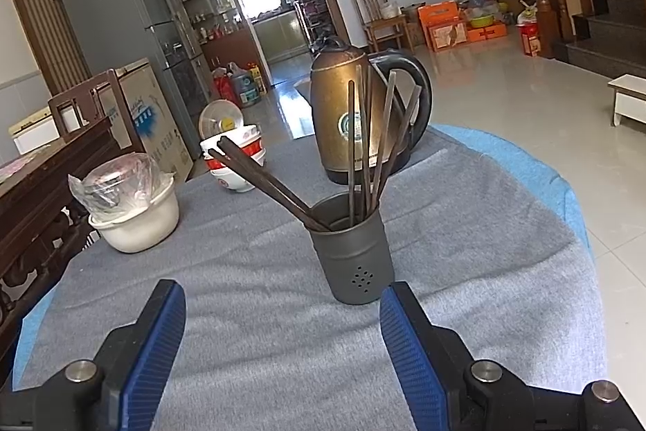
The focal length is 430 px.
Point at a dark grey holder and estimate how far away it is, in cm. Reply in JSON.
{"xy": [354, 256], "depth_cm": 41.7}
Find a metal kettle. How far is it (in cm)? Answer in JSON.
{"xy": [338, 62], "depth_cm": 65.3}
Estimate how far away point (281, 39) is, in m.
5.04
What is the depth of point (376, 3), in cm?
437.0
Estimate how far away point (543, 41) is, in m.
2.71
